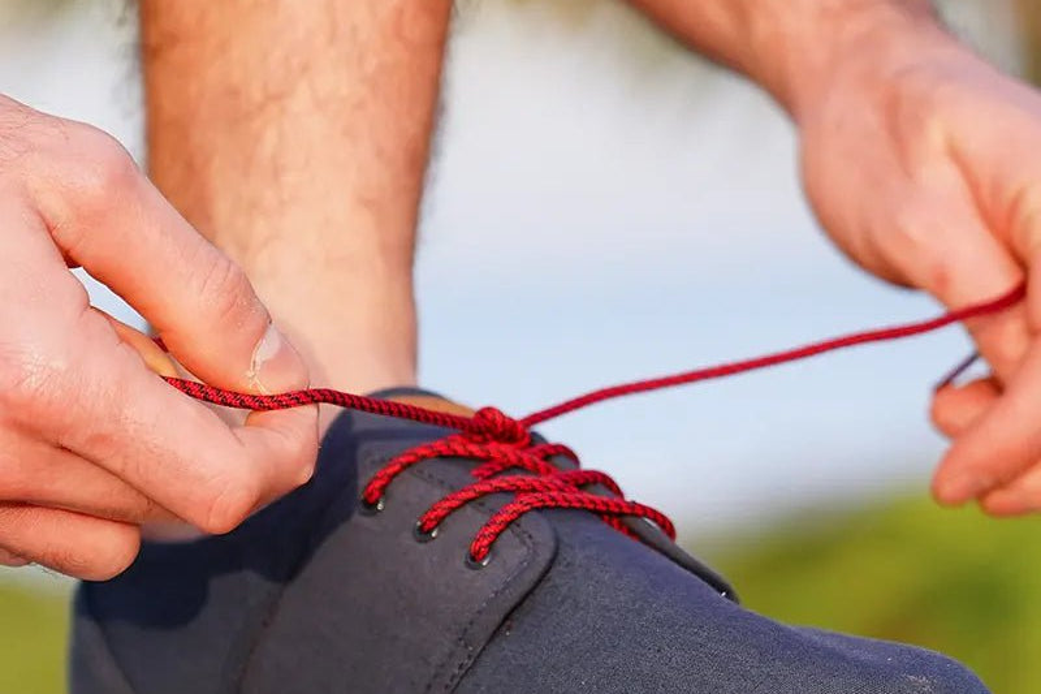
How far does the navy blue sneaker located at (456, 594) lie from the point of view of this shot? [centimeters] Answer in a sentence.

The navy blue sneaker located at (456, 594) is at a depth of 66.7 cm.

